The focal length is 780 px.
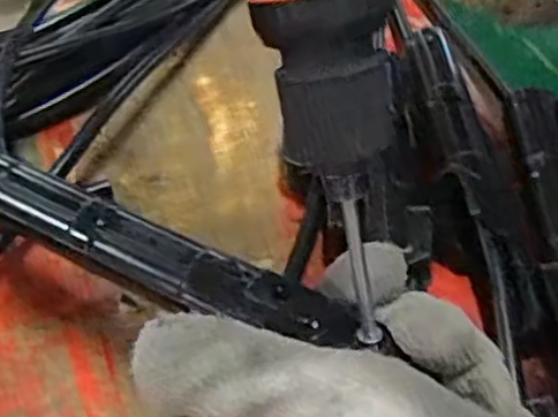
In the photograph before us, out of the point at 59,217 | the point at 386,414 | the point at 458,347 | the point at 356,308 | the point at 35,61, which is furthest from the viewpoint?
the point at 35,61

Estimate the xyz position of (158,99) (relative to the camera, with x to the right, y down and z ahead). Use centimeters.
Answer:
(-7.2, -6.5, 45.7)

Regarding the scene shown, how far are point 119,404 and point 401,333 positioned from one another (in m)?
0.132

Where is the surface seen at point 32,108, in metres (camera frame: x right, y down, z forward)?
(-0.137, -0.055, 0.422)

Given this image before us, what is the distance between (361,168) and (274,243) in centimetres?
5.9

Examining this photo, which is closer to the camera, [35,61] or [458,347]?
[458,347]

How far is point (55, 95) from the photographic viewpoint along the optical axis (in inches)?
16.77

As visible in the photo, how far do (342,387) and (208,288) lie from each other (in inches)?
2.76

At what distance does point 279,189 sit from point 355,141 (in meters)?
0.047

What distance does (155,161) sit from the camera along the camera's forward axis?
1.379 ft

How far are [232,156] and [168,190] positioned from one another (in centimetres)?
4.2

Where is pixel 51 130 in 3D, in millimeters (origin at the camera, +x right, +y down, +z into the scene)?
(-129, -44, 432)

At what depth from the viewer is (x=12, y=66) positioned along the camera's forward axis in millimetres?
395

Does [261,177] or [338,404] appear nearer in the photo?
[338,404]

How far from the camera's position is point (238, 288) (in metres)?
0.276

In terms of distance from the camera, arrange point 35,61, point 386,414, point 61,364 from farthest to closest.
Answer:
point 35,61, point 61,364, point 386,414

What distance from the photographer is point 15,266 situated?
368 mm

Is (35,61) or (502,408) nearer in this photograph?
(502,408)

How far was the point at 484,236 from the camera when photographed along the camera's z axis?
0.354m

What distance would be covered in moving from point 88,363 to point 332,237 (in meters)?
0.128

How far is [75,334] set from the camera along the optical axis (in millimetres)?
347

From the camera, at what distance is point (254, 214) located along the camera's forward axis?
1.305 feet

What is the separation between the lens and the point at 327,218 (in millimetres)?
385
